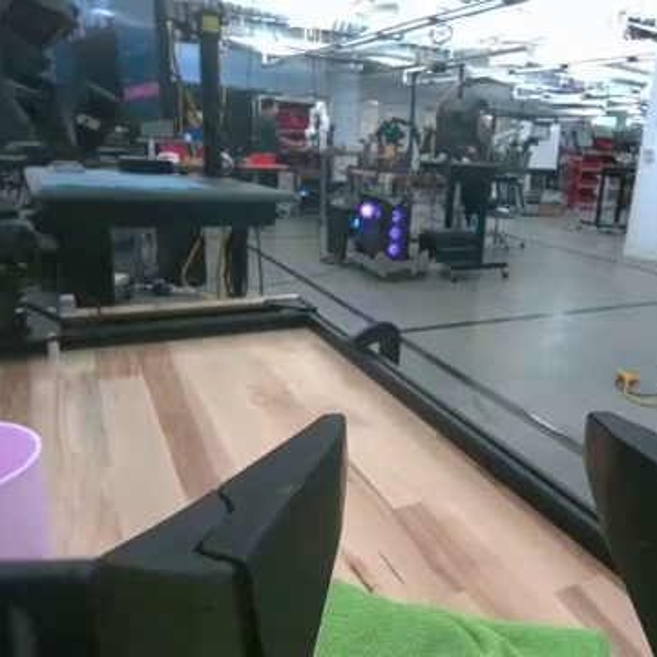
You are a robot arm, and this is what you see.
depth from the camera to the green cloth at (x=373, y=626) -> 25.4 cm
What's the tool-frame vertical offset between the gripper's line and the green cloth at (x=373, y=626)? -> down 15.3 cm
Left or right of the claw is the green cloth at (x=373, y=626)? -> left
